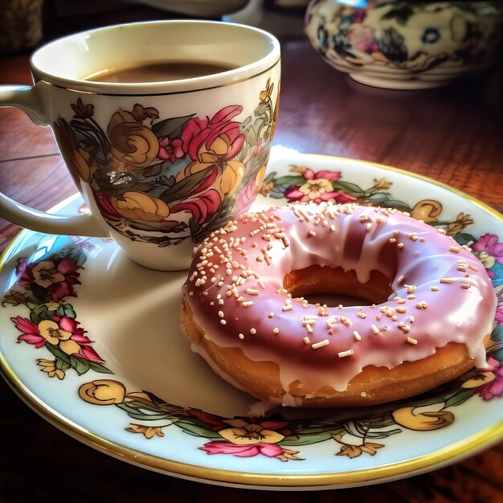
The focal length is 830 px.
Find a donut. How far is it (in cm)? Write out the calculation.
Position in the image: (338, 338)
Endpoints: (184, 300), (495, 309)
Size in the image = √((495 - 184)² + (309 - 300)²) = 311 px
Real size ≈ 9.3 cm
Depth = focal length · real size / size in the image = 830 · 9.3 / 311 = 24.8 cm
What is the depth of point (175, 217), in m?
0.291
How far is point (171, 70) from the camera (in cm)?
33.1
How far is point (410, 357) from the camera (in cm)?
23.2
